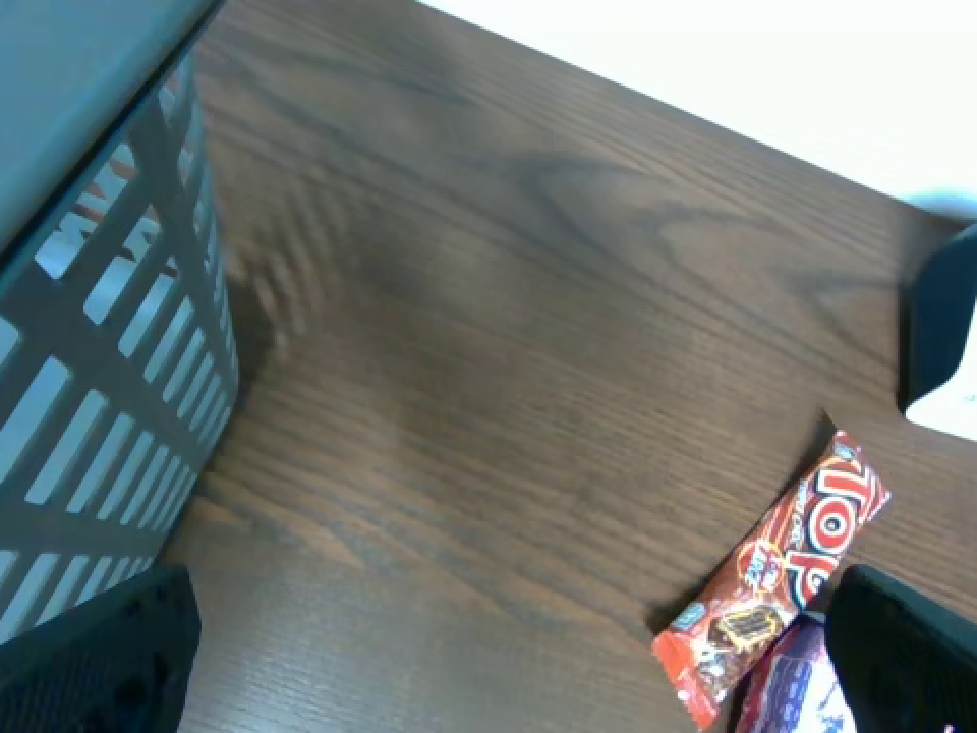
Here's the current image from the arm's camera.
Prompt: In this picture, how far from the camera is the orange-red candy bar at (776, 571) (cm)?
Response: Somewhere near 34.5 centimeters.

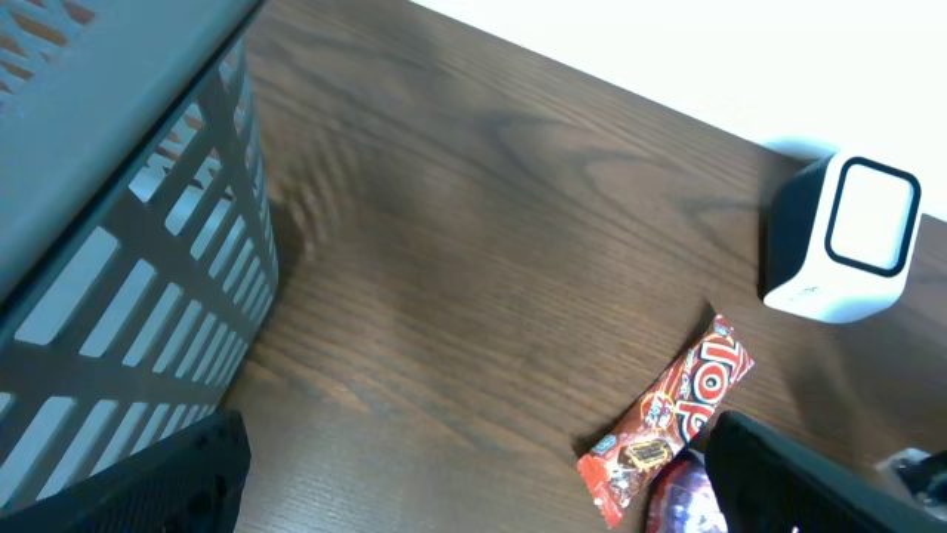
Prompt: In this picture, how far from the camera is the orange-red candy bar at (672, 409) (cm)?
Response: Somewhere near 34.8 centimeters.

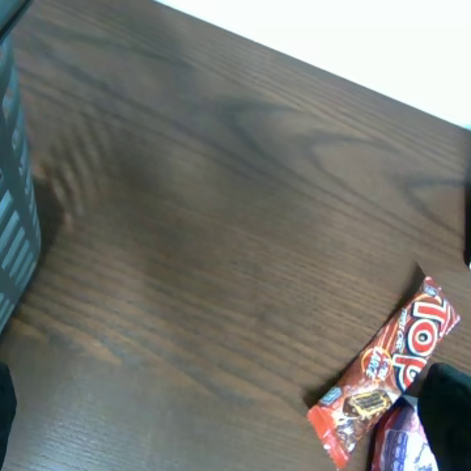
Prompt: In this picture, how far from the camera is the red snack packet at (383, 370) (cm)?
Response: Somewhere near 34.7 centimeters.

